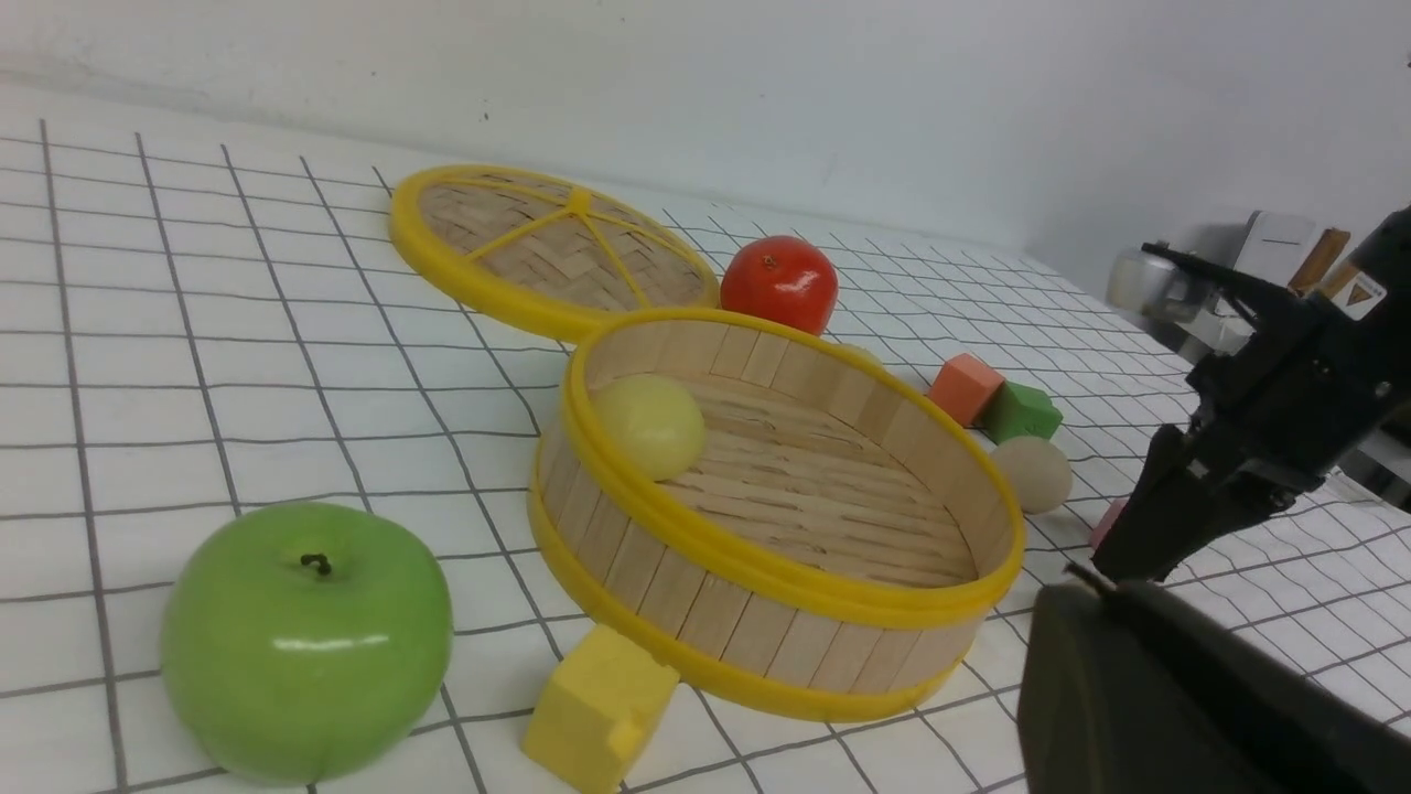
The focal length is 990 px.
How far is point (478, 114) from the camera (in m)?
0.742
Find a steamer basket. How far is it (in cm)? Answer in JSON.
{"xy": [800, 569], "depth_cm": 35.9}
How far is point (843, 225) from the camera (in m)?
0.993
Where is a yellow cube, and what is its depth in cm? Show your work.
Pixel: (610, 687)
Edge pixels: (549, 680), (646, 743)
Size in the image = √((646 - 549)² + (743 - 680)²) = 116 px
Real size ≈ 3.8 cm
Distance = focal length × real size / size in the image = 990 × 3.8 / 116 = 32.4 cm
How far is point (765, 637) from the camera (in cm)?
37.0
